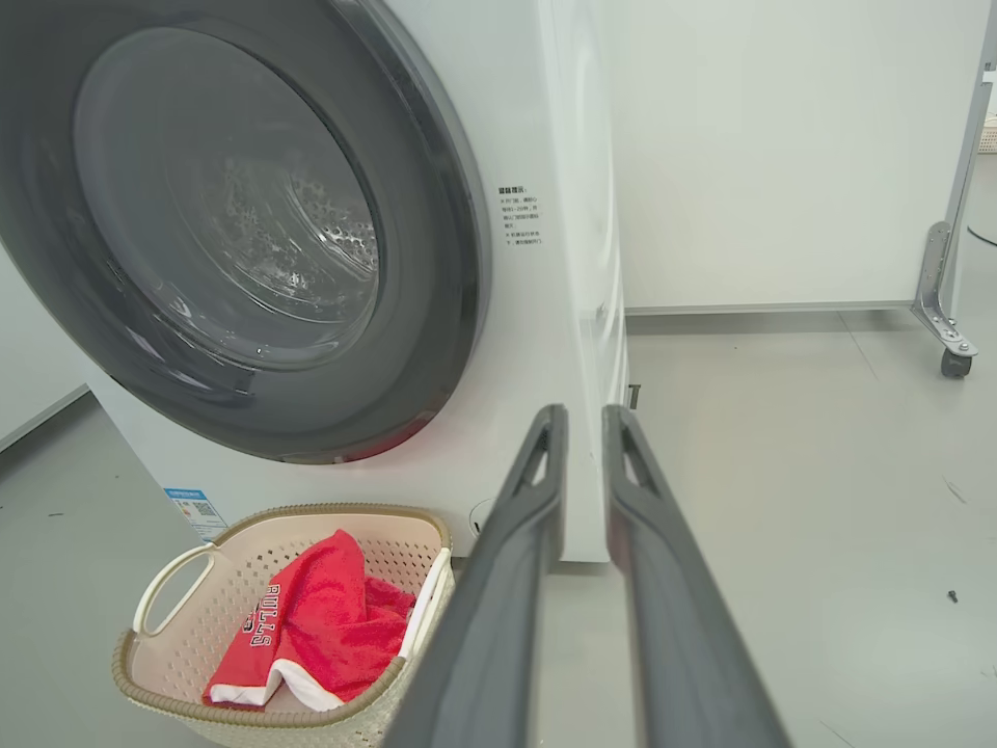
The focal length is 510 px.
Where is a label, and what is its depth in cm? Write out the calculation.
Location: (519, 206)
Edge pixels: (517, 186), (523, 245)
Apparent size = sqrt((523 - 517)**2 + (245 - 186)**2) = 59 px
True size ~ 4.2 cm
Distance from the camera = focal length * true size / apparent size = 510 * 4.2 / 59 = 36.3 cm
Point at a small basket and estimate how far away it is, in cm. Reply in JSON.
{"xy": [164, 661], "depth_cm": 46.3}
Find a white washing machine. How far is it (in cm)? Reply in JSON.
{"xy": [294, 183], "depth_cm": 42.2}
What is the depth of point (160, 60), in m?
0.346
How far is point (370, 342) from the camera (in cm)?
42.2
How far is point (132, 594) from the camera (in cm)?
68.0
